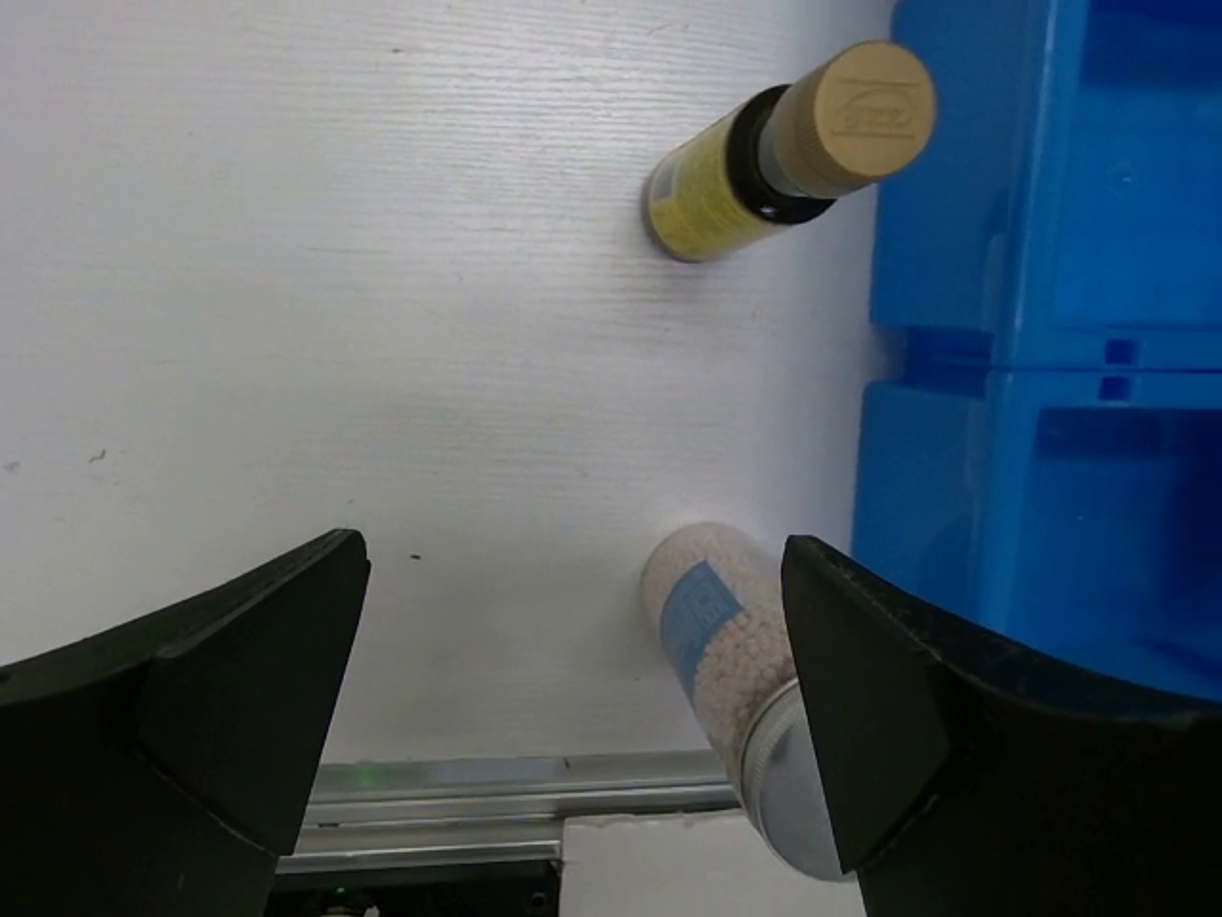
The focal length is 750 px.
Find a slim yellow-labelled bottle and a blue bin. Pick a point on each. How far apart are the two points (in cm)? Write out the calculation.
Slim yellow-labelled bottle: pixel (808, 142), depth ≈ 16.1 cm
Blue bin: pixel (1051, 237), depth ≈ 21.3 cm
Offset across the image ≈ 8.5 cm
Depth offset = 21.3 − 16.1 = 5.2 cm
Distance = √(offset across the image² + depth offset²) = √(8.5² + 5.2²) = 10.0 cm
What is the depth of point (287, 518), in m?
0.308
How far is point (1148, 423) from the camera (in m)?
0.350
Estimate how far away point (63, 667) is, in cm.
8.0
